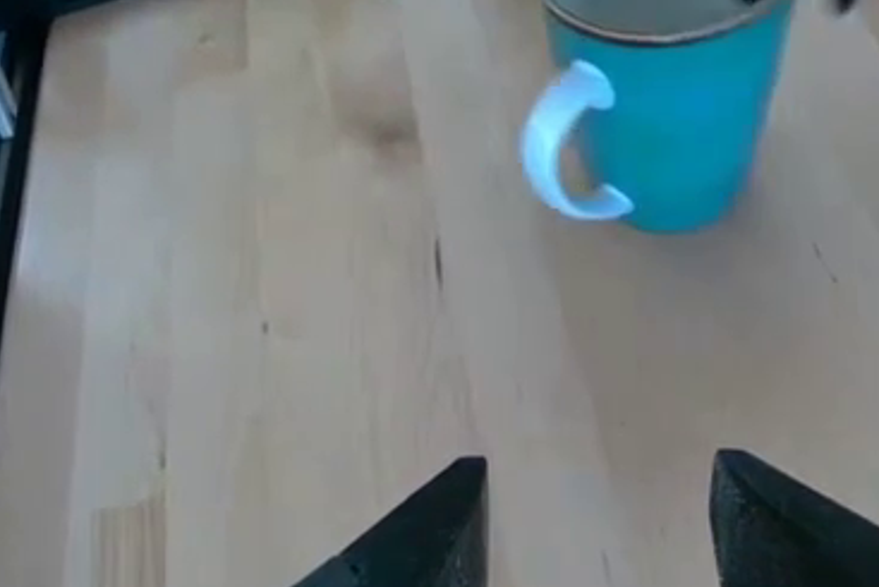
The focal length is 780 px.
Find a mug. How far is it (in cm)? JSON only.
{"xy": [669, 49], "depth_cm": 25.2}
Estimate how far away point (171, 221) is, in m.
0.41
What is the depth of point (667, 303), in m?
0.34
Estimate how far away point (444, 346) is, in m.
0.34
